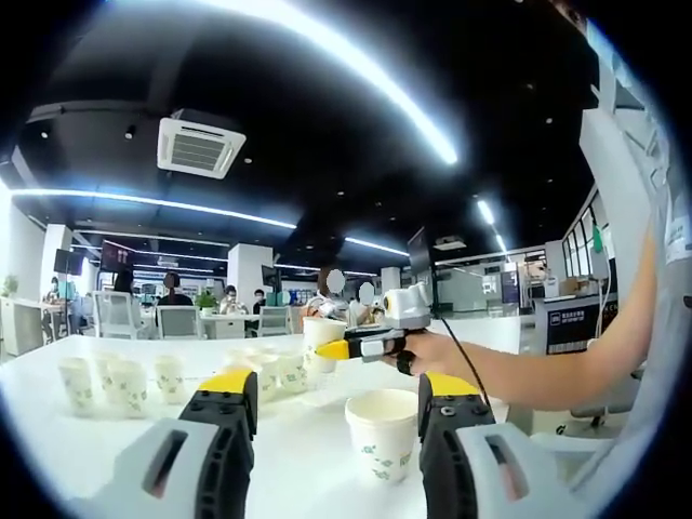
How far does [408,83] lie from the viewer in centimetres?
145.8

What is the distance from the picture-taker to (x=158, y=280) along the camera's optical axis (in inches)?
194.69

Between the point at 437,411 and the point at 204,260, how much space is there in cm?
732.1

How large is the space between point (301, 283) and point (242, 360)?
5.912m

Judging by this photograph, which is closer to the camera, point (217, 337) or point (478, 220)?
point (217, 337)

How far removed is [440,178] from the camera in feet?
9.848

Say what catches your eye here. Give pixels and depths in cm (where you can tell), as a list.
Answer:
- ceiling air vent [198,146]: 173.5 cm
- counter [43,433]

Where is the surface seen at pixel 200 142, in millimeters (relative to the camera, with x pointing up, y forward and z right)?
(1299, 1683, -1438)

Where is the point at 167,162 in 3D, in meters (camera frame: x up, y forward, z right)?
(1.257, 1.813, -2.039)

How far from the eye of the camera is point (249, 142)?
210.7cm

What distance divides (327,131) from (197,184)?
2080mm

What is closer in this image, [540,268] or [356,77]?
[356,77]

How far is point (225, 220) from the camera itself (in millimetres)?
4202

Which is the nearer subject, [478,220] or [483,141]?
[483,141]

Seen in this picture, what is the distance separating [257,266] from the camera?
5796mm

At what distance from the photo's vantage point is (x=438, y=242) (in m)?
5.563

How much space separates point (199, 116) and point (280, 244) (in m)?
4.554

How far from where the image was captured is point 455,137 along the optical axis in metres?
2.096
